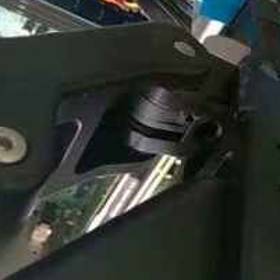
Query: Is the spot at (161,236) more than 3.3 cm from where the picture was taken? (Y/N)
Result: Y
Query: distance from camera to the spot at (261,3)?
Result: 0.145 m or so.
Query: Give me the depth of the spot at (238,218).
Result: Roughly 0.075 m from the viewpoint.
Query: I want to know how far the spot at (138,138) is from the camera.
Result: Its depth is about 0.112 m.
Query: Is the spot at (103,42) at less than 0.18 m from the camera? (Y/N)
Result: Y
